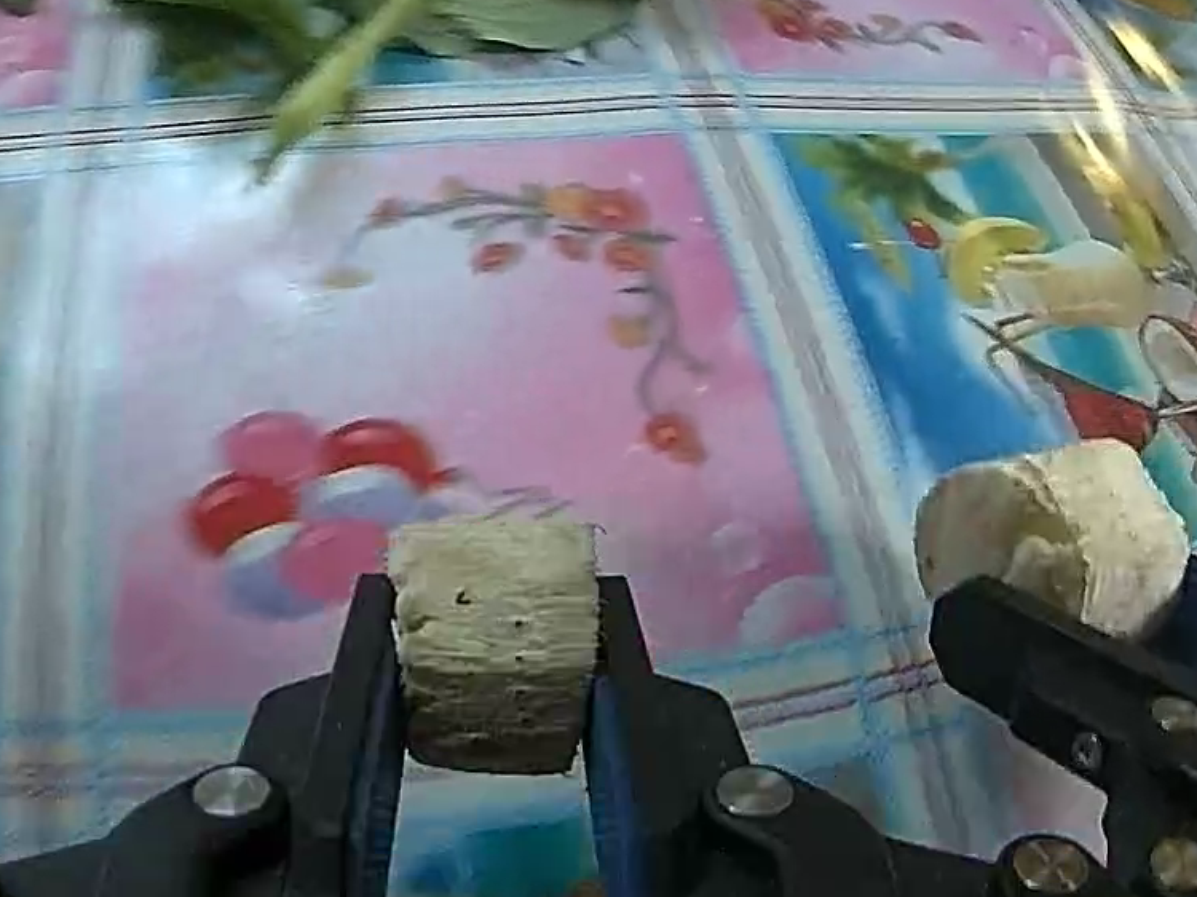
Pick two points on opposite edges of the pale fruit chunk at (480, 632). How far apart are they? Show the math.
Physical size ≈ 2.3 cm
Edges: (395, 632), (599, 632)
Apparent size = 599 - 395 = 204 px
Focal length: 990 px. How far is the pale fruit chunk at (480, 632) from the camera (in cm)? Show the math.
Distance = focal length × physical size / apparent size = 990 × 2.3 / 204 = 11.2 cm
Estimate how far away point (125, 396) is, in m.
0.174
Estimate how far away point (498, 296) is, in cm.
19.2
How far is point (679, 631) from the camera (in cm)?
15.7
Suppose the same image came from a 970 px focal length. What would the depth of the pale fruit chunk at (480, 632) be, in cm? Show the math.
Distance = focal length × physical size / apparent size = 970 × 2.3 / 204 = 10.9 cm
